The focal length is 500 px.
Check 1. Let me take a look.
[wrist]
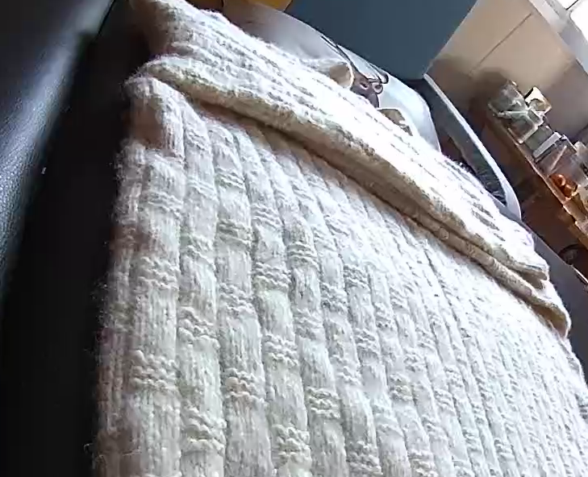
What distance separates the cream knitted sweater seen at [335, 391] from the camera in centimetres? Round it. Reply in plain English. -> I'd estimate 18cm.
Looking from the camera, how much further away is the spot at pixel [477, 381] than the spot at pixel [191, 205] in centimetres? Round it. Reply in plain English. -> Around 6cm, I think.
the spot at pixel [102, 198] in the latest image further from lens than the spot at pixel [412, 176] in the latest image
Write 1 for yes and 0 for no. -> 0
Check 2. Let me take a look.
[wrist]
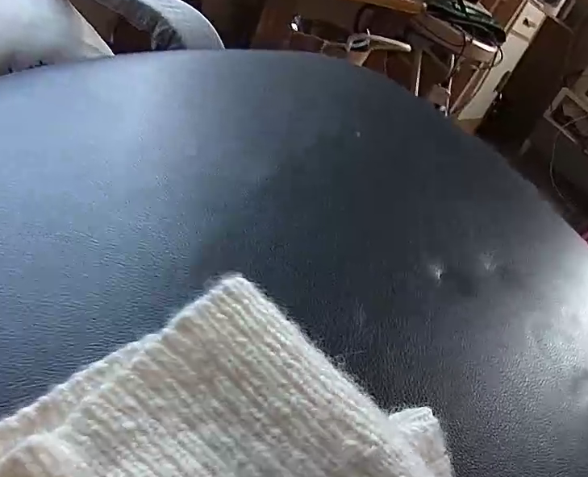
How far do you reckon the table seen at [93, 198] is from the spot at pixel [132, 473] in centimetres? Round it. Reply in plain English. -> roughly 17cm
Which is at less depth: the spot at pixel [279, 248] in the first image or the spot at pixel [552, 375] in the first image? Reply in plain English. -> The spot at pixel [279, 248] in the first image is the nearer one.
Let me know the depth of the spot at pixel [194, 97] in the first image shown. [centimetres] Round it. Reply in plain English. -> 26cm or so.
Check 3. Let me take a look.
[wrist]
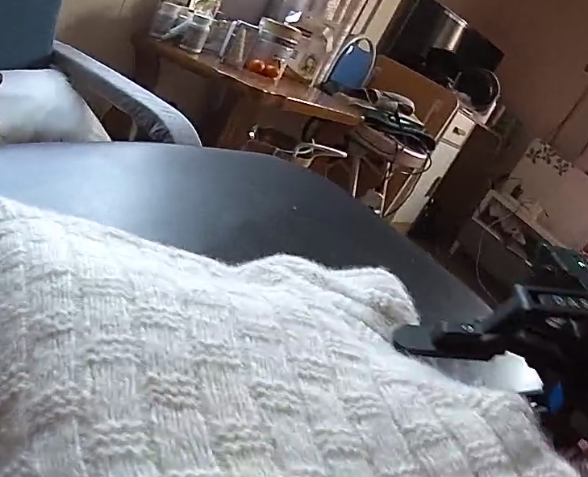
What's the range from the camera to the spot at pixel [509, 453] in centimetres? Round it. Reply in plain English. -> 18cm from the camera.
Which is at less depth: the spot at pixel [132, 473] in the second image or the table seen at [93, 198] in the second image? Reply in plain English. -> The spot at pixel [132, 473] in the second image, it seems.
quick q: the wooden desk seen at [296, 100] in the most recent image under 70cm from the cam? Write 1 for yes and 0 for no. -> 0
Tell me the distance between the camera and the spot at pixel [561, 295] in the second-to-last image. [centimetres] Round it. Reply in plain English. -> That's 35cm.
